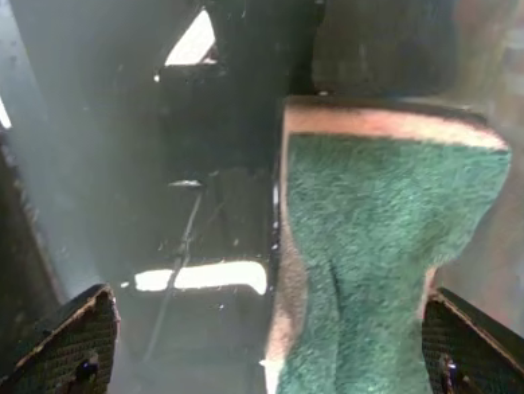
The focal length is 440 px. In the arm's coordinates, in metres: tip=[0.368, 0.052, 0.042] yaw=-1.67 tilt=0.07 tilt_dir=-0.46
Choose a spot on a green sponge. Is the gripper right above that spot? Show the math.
Green sponge: pixel (379, 246)
Where the gripper would land: (264, 211)
Error right in the picture ≈ 0.029 m
Error up in the picture ≈ 0.006 m (as if seen from straight overhead; perspective puts the point's pixel below the landing spot)
Picture right, in the arm's axes = (cos(yaw), sin(yaw)) = (cos(-1.67), sin(-1.67)) = (-0.099, -0.995)
Picture up, in the arm's axes = (-sin(yaw), cos(yaw)) = (0.995, -0.099)
Move = error right × picture right + error up × picture up = 0.029 × (-0.099, -0.995) + 0.006 × (0.995, -0.099) = (0.003, -0.029) m
Target = tip + move = (0.368, 0.052) + (0.003, -0.029) = (0.371, 0.023) m
Distance to move = √(0.003² + (-0.029)²) = 0.029 m
Lined up (within 0.02 m)? 0.029 ≥ 0.02, so no
